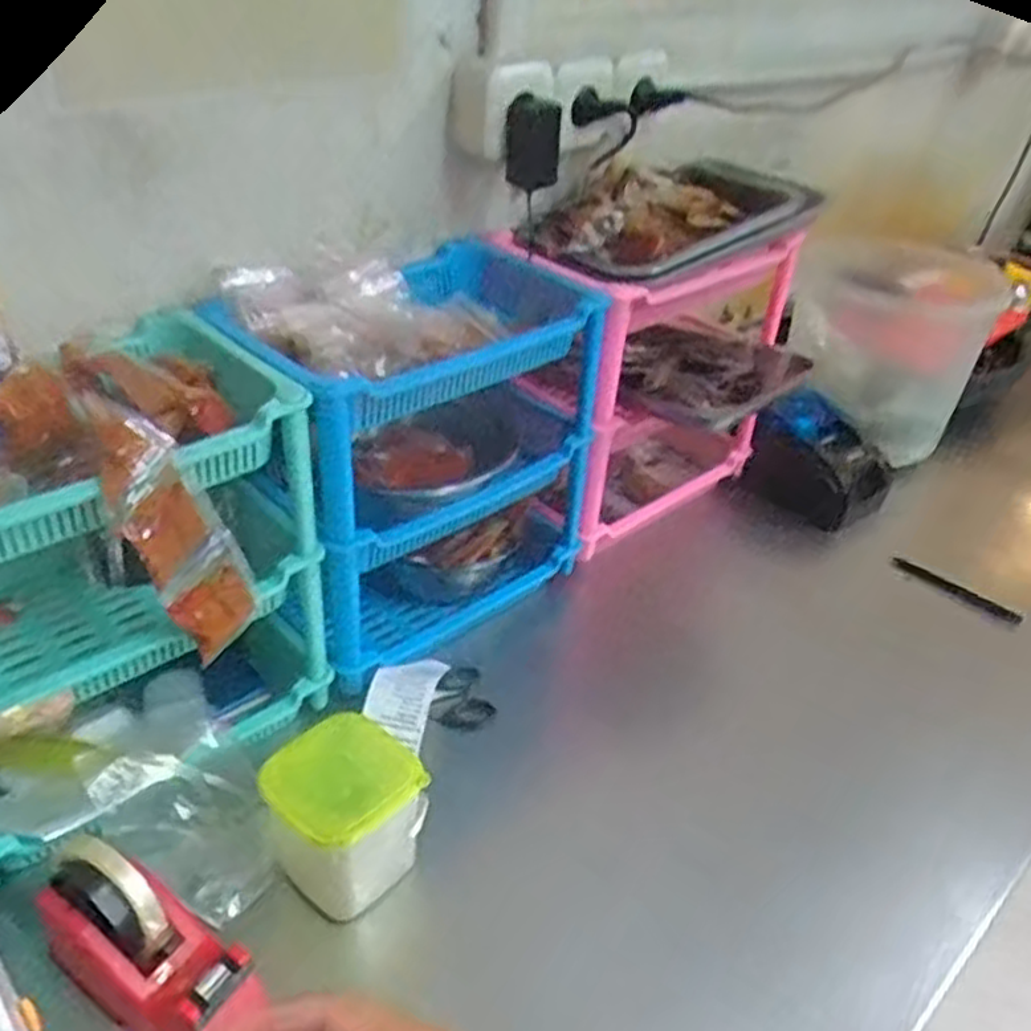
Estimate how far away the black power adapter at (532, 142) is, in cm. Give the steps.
Edges: (533, 94), (528, 194)
True span ≈ 8.9 cm
Span in pixels = √((533 - 528)² + (194 - 94)²) = 100 px
Focal length ≈ 890 px
Distance = focal length × true span / span in pixels = 890 × 8.9 / 100 = 79.2 cm
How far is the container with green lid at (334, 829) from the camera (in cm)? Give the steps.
Edges: (286, 742), (403, 877)
True span ≈ 13.0 cm
Span in pixels = √((403 - 286)² + (877 - 742)²) = 179 px
Distance = focal length × true span / span in pixels = 890 × 13.0 / 179 = 64.6 cm
